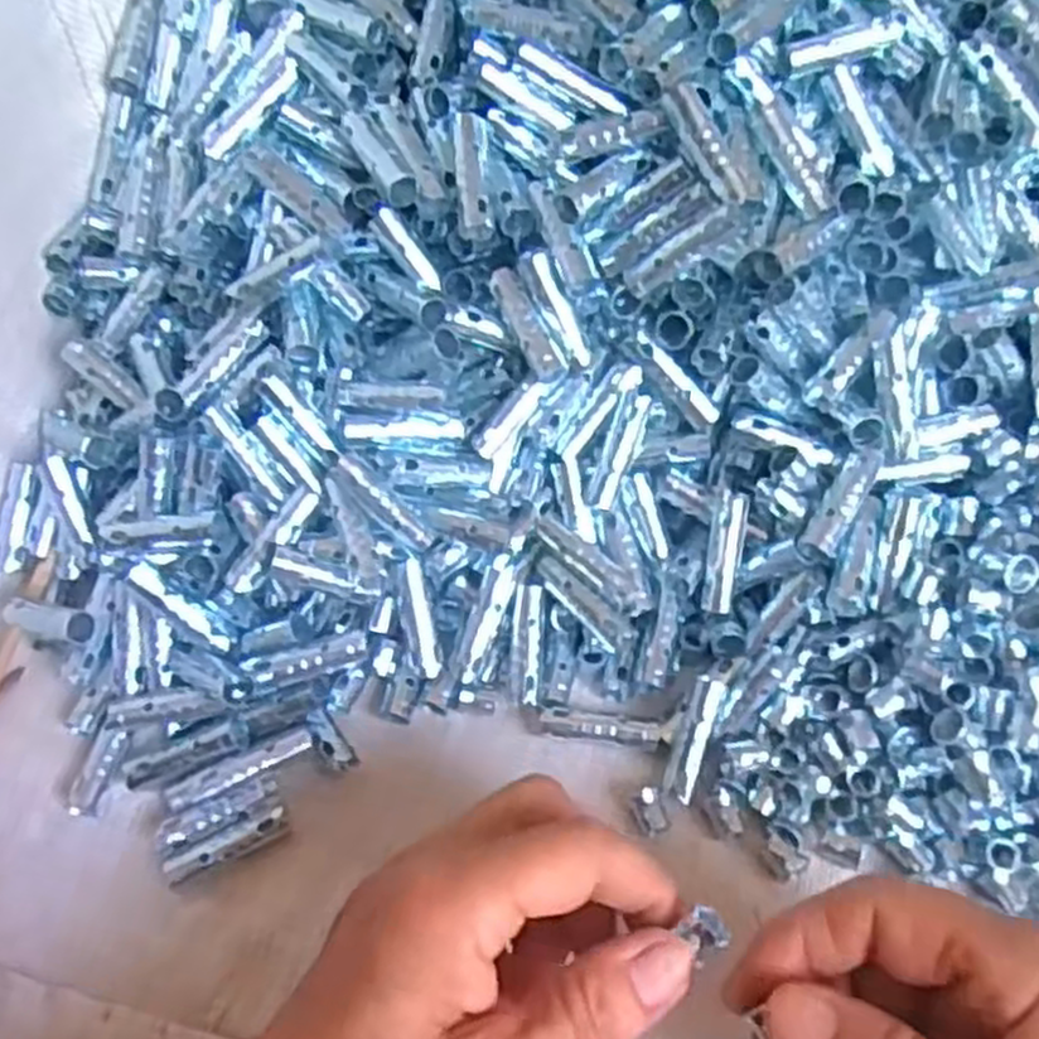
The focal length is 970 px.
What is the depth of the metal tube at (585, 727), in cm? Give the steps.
Edge pixels: (526, 717), (662, 735)
Physical size ≈ 4.4 cm
Size in the image = √((662 - 526)² + (735 - 717)²) = 137 px
Depth = focal length · physical size / size in the image = 970 · 4.4 / 137 = 31.2 cm
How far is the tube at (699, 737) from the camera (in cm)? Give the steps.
Edge pixels: (716, 669), (673, 799)
Physical size ≈ 4.3 cm
Size in the image = √((716 - 673)² + (799 - 669)²) = 137 px
Depth = focal length · physical size / size in the image = 970 · 4.3 / 137 = 30.4 cm
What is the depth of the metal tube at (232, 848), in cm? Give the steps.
Edge pixels: (165, 879), (287, 815)
Physical size ≈ 4.2 cm
Size in the image = √((287 - 165)² + (879 - 815)²) = 138 px
Depth = focal length · physical size / size in the image = 970 · 4.2 / 138 = 29.5 cm
